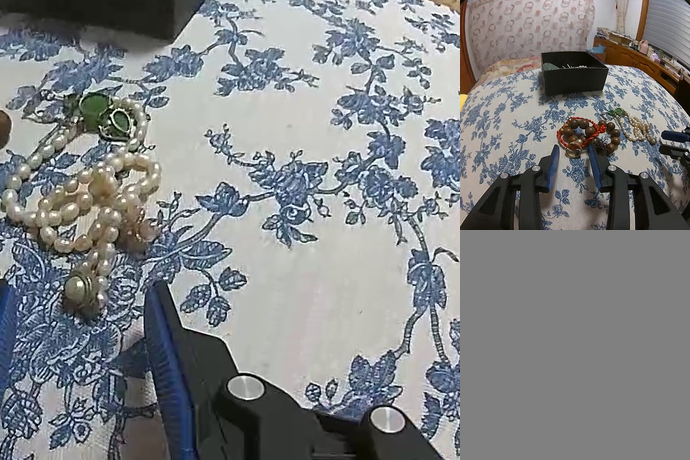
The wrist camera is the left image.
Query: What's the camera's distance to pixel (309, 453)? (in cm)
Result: Roughly 7.4 centimeters
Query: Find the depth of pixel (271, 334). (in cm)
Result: Roughly 14.4 centimeters
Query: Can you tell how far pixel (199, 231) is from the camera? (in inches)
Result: Roughly 6.5 inches
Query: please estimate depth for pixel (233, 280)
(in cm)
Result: Roughly 15.4 centimeters
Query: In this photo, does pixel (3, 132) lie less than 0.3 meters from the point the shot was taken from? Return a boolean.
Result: True
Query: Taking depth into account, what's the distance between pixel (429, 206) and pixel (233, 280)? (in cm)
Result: Roughly 9.2 centimeters
